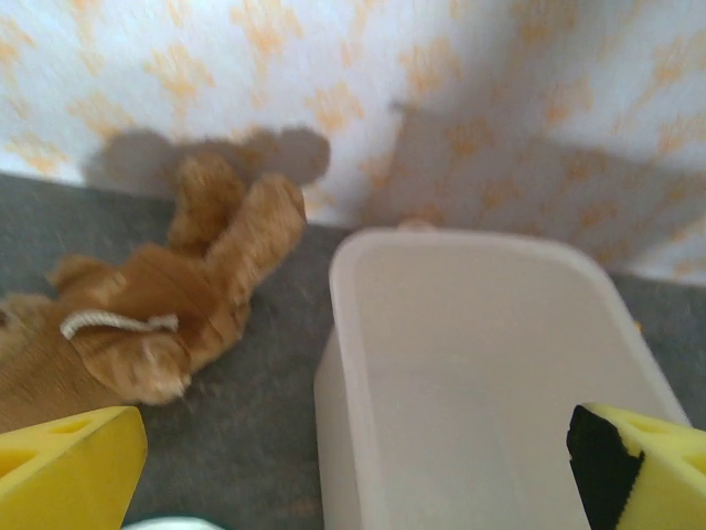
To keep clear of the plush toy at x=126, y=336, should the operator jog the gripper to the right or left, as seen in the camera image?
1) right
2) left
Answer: 1) right
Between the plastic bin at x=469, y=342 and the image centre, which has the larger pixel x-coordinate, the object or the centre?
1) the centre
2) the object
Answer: 2) the object
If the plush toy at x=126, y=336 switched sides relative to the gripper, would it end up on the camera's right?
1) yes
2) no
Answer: 1) yes
